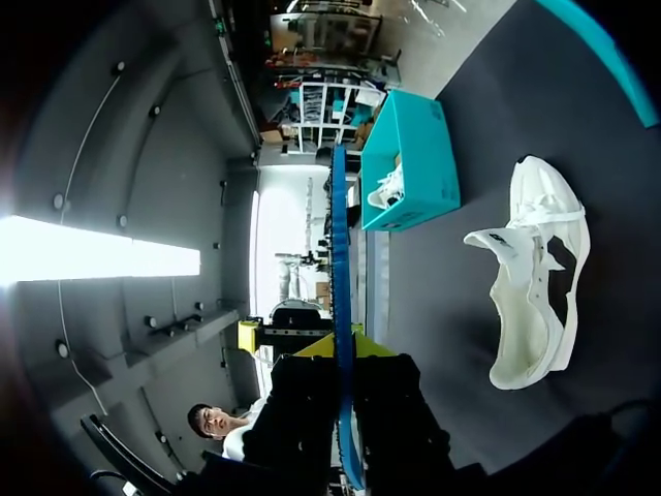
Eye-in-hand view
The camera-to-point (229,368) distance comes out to 4279mm.
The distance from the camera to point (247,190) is 4663mm.
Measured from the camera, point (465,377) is 358mm away.
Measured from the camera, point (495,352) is 289mm away.
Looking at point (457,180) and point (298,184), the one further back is point (298,184).
